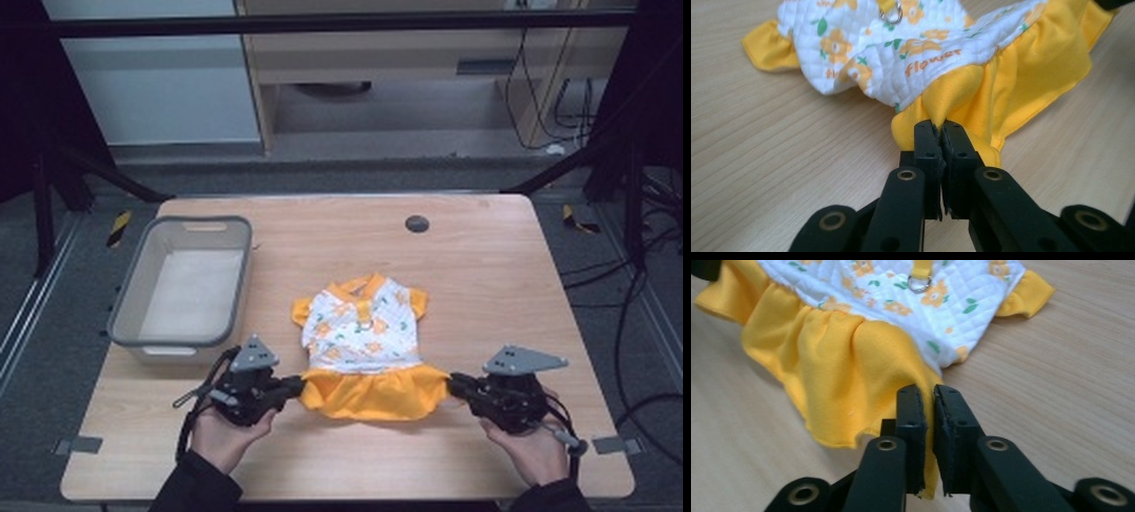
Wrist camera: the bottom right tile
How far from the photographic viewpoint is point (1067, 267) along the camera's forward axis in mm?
273

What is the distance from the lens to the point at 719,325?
0.882 feet

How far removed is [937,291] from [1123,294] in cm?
17.4

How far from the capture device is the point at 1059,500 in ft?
0.169

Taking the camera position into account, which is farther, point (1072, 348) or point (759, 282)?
point (1072, 348)

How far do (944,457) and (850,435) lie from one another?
0.205 ft

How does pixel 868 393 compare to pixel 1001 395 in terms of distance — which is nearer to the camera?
pixel 868 393

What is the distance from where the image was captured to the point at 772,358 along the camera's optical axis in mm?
201

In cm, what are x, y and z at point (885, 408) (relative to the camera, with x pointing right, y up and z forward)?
(-1.4, -1.1, 12.0)

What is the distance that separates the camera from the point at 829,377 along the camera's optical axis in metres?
0.123

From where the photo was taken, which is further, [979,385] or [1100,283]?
[1100,283]

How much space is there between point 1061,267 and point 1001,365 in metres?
0.158

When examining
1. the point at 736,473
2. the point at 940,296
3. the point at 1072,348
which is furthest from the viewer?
the point at 940,296

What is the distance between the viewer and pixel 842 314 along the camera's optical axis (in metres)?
0.144

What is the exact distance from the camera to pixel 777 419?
192mm

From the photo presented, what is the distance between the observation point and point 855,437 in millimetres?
124

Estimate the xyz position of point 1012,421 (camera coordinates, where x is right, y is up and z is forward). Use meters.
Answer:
(0.069, -0.025, 0.176)

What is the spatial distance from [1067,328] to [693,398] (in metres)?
0.335

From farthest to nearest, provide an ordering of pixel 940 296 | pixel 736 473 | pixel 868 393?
pixel 940 296 > pixel 736 473 > pixel 868 393

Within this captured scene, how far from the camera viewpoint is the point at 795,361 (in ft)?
0.617

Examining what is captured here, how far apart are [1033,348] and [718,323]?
328mm

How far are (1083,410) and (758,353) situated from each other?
0.829 ft

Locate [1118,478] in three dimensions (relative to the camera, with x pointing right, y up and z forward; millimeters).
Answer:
(121, -55, 150)
